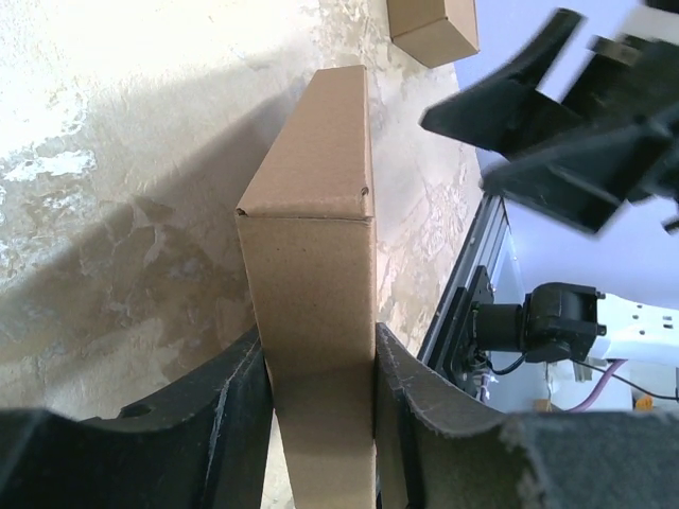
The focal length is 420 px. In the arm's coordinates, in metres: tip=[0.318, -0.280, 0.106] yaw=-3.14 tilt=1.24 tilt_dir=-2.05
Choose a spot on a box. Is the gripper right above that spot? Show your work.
Box: pixel (305, 222)
Going straight down, the gripper lands at: (169, 323)
Offset right in the picture ≈ -0.049 m (measured in the arm's xy plane; from this camera angle, the point appears right of the landing spot)
Offset up in the picture ≈ 0.023 m
Picture right, in the arm's axes = (cos(yaw), sin(yaw)) = (cos(-3.14), sin(-3.14)) = (-1.000, -0.002)
Picture up, in the arm's axes = (-sin(yaw), cos(yaw)) = (0.002, -1.000)
Move = offset right * picture right + offset up * picture up = -0.049 * (-1.000, -0.002) + 0.023 * (0.002, -1.000) = (0.049, -0.023) m
New position = tip + move = (0.318, -0.280) + (0.049, -0.023) = (0.367, -0.303) m
Distance to move = sqrt(0.049^2 + (-0.023)^2) = 0.054 m
Lined up (within 0.02 m)? 0.054 >= 0.02, so no
